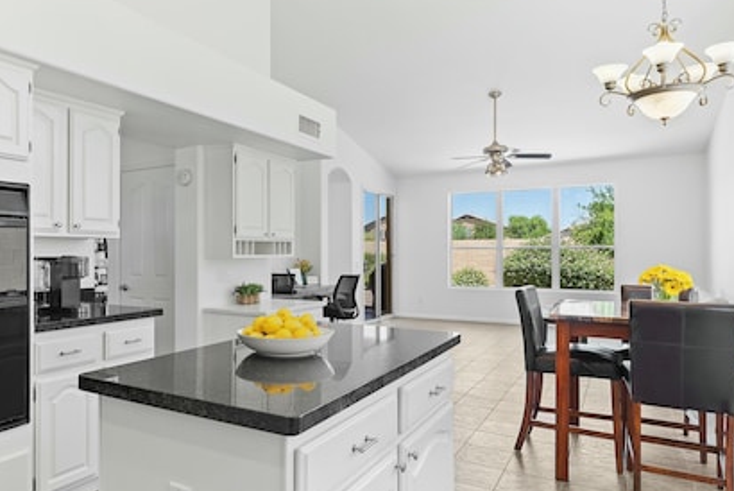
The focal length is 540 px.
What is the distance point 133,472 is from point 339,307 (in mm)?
5380

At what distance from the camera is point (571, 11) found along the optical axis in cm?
505

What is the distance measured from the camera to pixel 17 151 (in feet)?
7.35

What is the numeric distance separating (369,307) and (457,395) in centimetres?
484

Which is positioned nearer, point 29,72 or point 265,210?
point 29,72

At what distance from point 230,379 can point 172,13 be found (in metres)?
2.87

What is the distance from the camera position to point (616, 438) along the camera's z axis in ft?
10.6

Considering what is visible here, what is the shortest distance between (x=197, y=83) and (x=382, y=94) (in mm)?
3704

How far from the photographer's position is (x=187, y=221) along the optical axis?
4.29m

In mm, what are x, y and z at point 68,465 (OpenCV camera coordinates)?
(-1464, 1079, 2470)

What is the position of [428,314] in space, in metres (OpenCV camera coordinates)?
(1.09, 1.29, 10.23)

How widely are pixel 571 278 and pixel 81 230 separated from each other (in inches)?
321

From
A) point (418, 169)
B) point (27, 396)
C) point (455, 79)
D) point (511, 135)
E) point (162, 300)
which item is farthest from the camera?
point (418, 169)

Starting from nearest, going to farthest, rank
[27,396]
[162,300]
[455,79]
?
[27,396], [162,300], [455,79]

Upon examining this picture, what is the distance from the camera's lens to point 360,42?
5561 millimetres

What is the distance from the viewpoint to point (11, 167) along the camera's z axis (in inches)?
87.9

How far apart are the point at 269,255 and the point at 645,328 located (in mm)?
2920

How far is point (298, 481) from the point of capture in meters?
1.16

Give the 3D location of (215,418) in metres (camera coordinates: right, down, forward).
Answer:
(-0.35, 0.40, 1.21)

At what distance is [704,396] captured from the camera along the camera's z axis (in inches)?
107

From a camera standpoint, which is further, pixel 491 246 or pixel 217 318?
pixel 491 246

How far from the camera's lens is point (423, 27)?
5314 mm

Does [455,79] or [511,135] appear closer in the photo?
[455,79]
